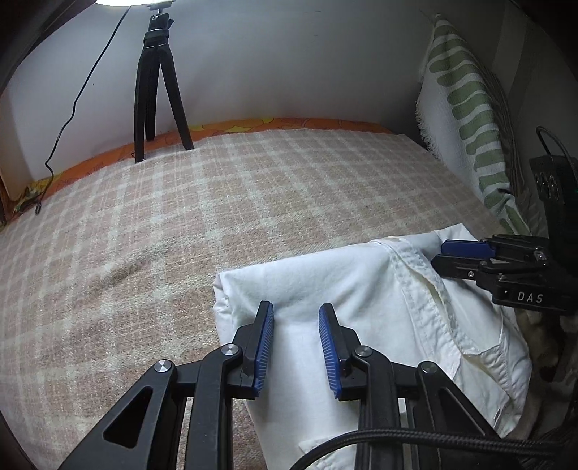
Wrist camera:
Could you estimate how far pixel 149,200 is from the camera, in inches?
About 7.7 in.
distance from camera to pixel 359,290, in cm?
Roughly 13.4 cm.
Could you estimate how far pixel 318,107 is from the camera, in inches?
Looks like 14.6 in.
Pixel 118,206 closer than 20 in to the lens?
yes
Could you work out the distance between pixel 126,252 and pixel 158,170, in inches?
I'd say 5.0 in.
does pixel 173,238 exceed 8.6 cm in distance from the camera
yes
